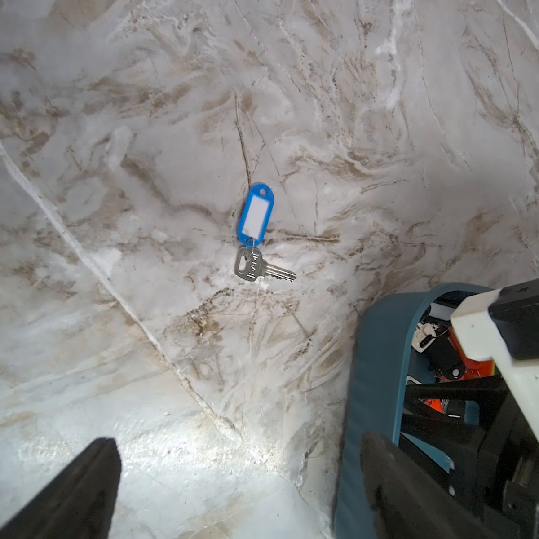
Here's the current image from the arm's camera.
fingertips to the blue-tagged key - Right: 0.6 in, then up: 1.2 in, then forward: 6.7 in.
